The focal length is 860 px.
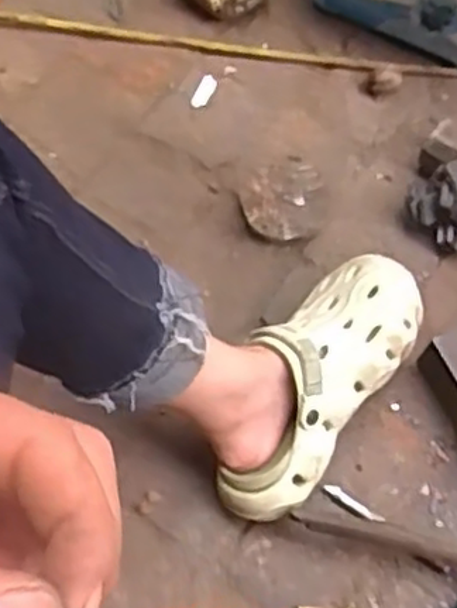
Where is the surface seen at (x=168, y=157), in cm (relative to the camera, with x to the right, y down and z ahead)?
(-6.5, -15.4, 93.8)

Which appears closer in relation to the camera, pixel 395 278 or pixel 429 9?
pixel 395 278

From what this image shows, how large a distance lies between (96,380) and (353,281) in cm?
28.0

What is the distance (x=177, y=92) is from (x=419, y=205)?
293 mm

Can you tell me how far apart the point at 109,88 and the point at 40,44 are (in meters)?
0.10

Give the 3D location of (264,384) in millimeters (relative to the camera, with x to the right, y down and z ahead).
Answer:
(30, 69, 726)

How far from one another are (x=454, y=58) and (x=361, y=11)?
0.11 m

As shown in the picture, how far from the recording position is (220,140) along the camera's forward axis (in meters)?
0.94

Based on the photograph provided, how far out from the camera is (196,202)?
92.0cm

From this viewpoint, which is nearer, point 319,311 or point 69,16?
point 319,311

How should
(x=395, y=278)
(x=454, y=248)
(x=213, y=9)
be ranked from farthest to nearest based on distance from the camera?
(x=213, y=9)
(x=454, y=248)
(x=395, y=278)

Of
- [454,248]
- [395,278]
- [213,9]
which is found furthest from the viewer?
[213,9]

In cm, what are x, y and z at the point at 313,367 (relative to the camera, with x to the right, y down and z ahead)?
(7.2, 5.5, 73.5)

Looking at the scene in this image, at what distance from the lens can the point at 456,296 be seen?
2.866ft

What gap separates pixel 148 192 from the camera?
0.92 meters

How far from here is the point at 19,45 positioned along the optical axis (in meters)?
0.99

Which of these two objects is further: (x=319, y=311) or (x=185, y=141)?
(x=185, y=141)

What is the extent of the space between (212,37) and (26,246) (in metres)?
0.58

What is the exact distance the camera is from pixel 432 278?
0.88 m

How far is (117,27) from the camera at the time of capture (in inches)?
39.22

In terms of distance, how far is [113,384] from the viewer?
618mm

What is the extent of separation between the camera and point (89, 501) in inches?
6.85

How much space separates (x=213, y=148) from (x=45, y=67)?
0.21 m
